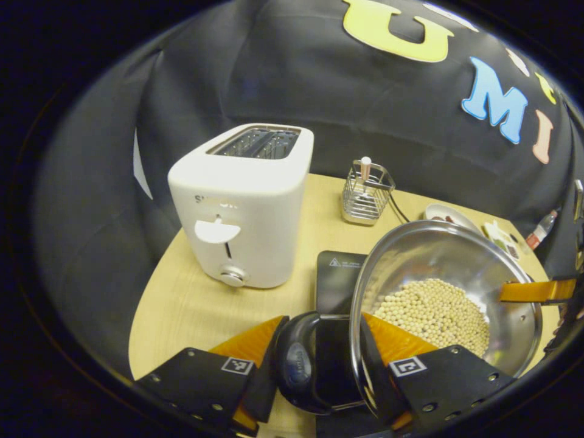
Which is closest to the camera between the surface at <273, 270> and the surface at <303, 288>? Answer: surface at <273, 270>
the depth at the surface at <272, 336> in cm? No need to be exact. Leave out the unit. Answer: 10
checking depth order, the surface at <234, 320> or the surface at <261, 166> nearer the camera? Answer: surface at <261, 166>
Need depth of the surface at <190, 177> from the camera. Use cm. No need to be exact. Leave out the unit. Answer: 15
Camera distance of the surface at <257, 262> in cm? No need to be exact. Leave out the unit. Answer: 21
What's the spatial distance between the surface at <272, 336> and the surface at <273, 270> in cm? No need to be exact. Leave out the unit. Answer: 12
